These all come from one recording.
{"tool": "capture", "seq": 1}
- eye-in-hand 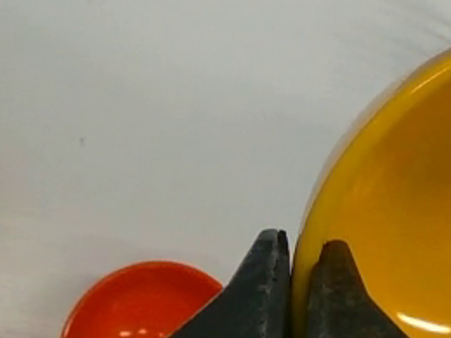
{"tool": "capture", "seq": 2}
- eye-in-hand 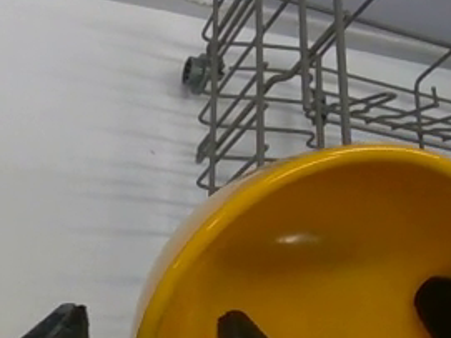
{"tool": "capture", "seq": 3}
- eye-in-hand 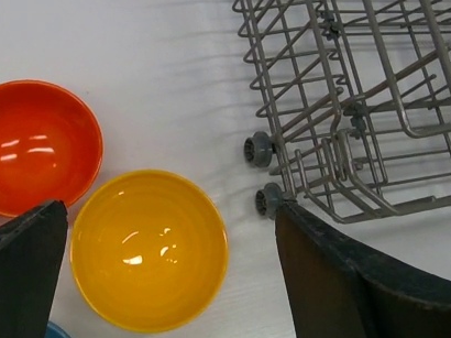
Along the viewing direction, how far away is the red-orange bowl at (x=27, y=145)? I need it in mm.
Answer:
339 mm.
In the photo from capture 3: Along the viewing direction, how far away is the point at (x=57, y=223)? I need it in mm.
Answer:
135 mm.
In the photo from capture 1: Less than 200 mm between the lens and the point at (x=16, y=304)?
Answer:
No.
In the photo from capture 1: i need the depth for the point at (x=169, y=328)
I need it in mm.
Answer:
434 mm.
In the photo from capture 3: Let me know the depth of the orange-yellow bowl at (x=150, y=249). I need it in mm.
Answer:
354 mm.
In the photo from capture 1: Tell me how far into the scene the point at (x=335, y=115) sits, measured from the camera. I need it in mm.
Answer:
545 mm.
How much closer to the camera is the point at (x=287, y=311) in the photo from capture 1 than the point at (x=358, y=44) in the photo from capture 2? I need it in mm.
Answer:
564 mm.
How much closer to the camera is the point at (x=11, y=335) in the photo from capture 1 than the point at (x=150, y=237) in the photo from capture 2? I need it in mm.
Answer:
78 mm.
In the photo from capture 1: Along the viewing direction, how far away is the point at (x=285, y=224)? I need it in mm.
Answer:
503 mm.
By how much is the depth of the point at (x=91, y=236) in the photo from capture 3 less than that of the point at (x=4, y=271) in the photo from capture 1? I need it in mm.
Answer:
117 mm.
